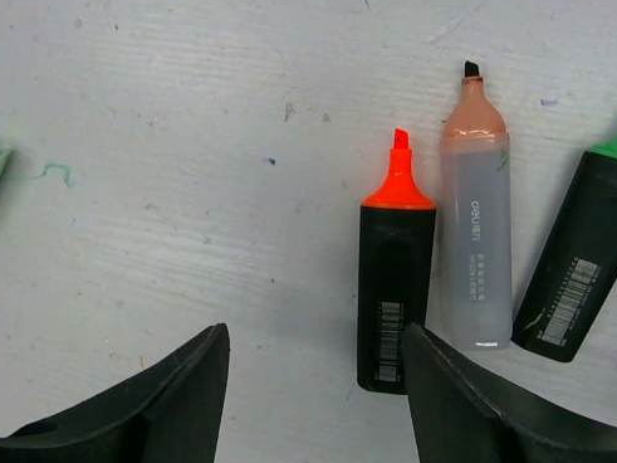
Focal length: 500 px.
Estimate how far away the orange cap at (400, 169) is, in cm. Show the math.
True size ≈ 2.8 cm
Edges: (399, 207), (402, 129)
Size in pixels = sqrt((402 - 399)^2 + (207 - 129)^2) = 78 px
Depth = focal length * true size / size in pixels = 500 * 2.8 / 78 = 17.9 cm
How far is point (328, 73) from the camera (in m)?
0.19
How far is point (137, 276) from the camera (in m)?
0.22
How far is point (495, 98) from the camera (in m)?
0.18
